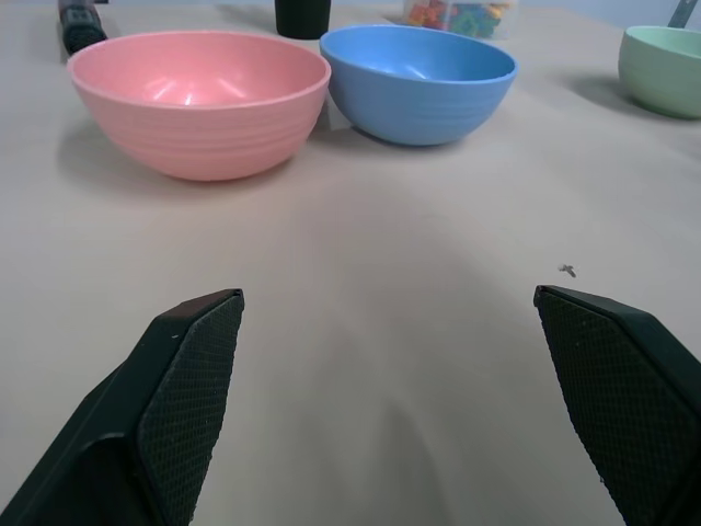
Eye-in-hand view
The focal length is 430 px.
the point at (x=655, y=465) z distance from camera (cm) = 6
the point at (x=386, y=159) observed depth (cm) = 29
depth of the point at (x=337, y=133) (cm) = 32
